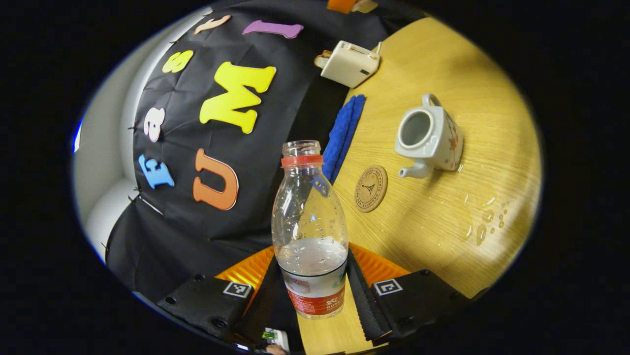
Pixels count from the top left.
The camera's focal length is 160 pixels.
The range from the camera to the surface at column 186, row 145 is 21.2 in.
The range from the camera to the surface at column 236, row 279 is 2.8 in.
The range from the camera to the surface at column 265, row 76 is 18.5 in.
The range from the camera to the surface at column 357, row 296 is 2.8 in.
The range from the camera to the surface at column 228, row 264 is 23.1 in.
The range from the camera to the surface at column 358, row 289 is 2.9 in.
